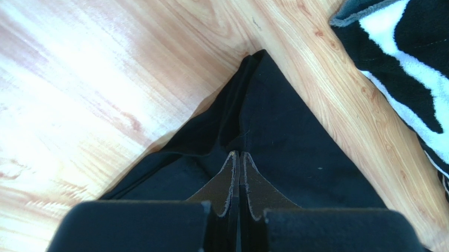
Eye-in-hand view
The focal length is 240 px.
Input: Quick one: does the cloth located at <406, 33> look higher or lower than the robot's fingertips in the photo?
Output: higher
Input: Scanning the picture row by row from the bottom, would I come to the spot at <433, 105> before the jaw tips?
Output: no
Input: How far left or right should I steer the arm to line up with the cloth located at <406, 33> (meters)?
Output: right by 0.144
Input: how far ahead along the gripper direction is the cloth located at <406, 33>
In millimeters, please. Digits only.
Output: 117
